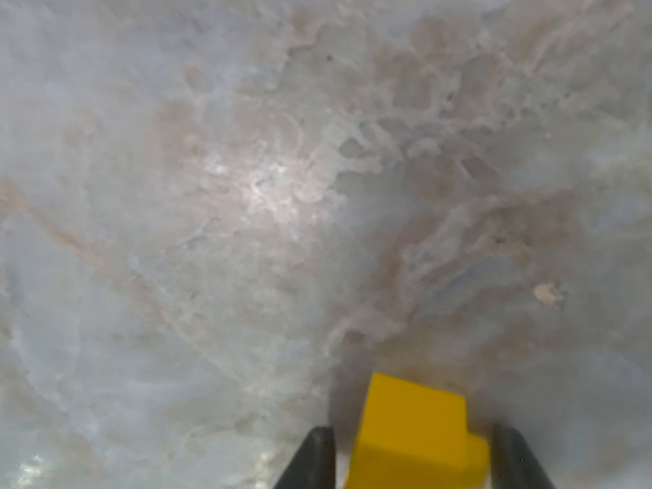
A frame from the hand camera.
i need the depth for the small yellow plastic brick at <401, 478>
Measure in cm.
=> 8.7 cm
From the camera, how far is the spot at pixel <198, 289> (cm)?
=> 9.6 cm
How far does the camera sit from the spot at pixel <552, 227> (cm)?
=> 7.2 cm
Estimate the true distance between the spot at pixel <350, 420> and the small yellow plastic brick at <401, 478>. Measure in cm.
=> 1.8 cm
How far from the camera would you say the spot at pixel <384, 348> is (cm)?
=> 9.2 cm
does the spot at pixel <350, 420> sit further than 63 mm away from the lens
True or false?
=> True
